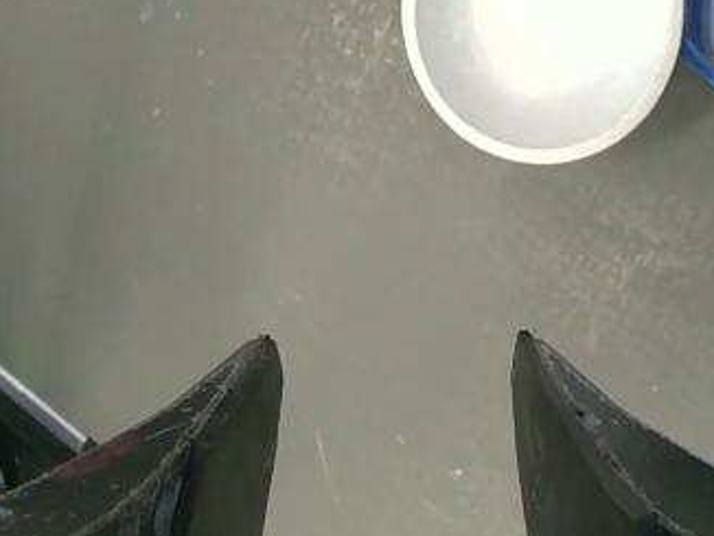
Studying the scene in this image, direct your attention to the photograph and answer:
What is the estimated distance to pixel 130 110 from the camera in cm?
28.9

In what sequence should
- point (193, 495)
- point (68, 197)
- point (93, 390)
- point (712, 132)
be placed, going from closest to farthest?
point (193, 495), point (712, 132), point (68, 197), point (93, 390)

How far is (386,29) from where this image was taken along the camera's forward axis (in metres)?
0.232

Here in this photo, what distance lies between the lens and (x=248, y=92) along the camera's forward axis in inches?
10.34

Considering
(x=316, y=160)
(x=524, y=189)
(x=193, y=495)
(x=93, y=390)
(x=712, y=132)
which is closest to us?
(x=193, y=495)

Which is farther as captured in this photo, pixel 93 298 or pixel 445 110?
pixel 93 298

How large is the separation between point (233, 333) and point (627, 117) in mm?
164

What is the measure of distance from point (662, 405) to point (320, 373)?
11.1cm

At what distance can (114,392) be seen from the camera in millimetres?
344

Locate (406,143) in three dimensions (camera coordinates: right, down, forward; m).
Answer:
(0.014, -0.035, 0.241)

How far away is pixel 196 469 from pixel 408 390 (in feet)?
0.599

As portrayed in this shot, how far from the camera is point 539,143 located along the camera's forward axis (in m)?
0.198

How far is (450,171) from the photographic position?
237 mm

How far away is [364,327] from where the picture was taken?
0.270m

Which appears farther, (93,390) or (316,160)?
(93,390)

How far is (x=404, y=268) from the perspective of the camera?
25.5 centimetres

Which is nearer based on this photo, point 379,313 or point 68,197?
point 379,313

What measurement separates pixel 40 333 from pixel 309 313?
0.442 feet

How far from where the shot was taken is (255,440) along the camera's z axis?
121 mm

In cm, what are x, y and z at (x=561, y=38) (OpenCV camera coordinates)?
(4.8, -5.4, 19.8)

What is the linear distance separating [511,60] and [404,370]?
0.348 ft

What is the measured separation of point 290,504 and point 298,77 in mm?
154

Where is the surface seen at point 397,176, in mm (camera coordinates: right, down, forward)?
(12, -27, 246)
